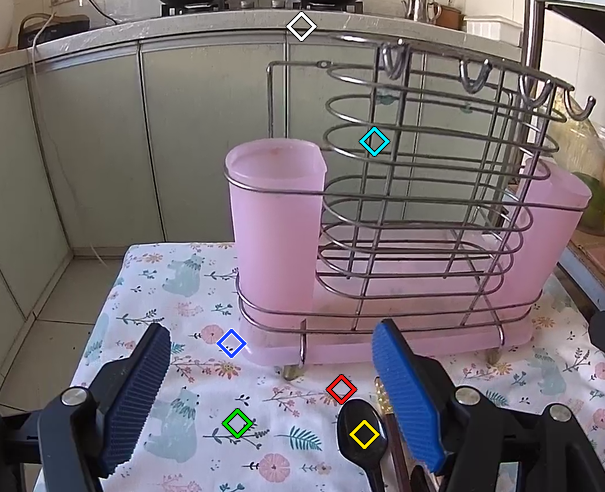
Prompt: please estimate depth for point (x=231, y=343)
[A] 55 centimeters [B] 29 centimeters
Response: [B]

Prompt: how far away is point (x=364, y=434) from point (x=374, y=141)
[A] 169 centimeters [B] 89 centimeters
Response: [B]

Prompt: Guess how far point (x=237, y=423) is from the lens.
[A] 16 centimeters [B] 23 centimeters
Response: [B]

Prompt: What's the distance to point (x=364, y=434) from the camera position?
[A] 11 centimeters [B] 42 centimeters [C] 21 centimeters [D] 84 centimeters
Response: [C]

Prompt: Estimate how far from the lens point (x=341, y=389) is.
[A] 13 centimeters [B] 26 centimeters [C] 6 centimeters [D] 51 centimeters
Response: [B]

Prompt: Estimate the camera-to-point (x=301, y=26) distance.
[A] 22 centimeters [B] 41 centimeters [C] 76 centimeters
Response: [C]

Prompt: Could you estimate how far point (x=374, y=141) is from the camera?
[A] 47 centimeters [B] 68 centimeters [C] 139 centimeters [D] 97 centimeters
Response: [D]

